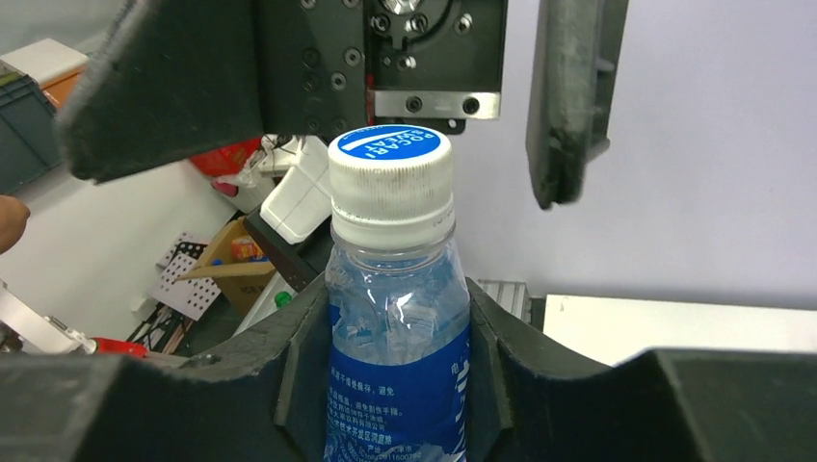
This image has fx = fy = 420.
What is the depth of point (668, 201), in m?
0.578
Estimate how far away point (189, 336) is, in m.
2.043
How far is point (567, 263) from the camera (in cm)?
71.5
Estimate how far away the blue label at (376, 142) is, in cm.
10.2
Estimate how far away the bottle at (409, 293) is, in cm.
10.6
